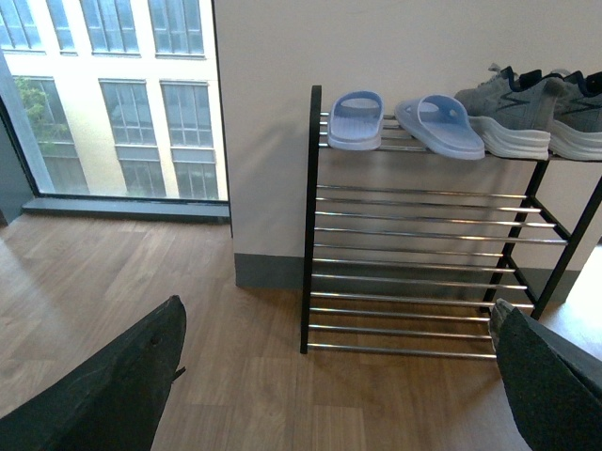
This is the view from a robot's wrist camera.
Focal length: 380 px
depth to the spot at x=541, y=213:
79 cm
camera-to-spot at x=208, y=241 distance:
122 cm
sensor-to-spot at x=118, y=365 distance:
7 cm
